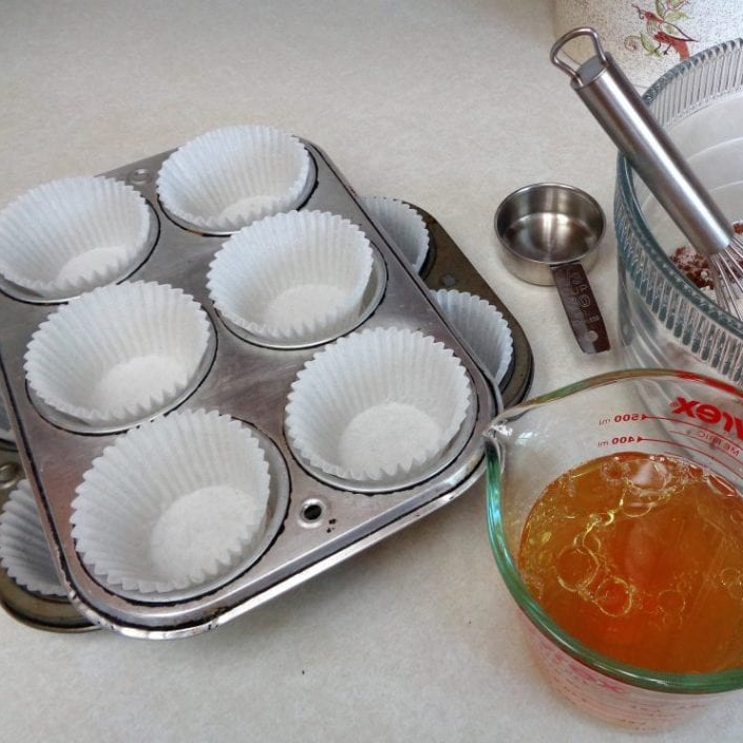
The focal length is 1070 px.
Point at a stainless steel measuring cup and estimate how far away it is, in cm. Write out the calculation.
Location: (557, 250)
Edges: (529, 186), (599, 350)
Apparent size = sqrt((599 - 529)^2 + (350 - 186)^2) = 178 px
Actual size: about 8.6 cm
Distance = focal length * actual size / apparent size = 1070 * 8.6 / 178 = 51.7 cm
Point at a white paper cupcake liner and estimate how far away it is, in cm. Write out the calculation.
Location: (171, 503)
Edges: (84, 564), (260, 445)
Apparent size = sqrt((260 - 84)^2 + (564 - 445)^2) = 212 px
Actual size: about 7.9 cm
Distance = focal length * actual size / apparent size = 1070 * 7.9 / 212 = 39.9 cm
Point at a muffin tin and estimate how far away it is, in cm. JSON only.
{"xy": [237, 396], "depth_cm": 41.3}
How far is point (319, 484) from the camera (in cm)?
38.7
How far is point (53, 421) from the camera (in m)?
0.405
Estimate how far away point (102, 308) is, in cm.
44.0
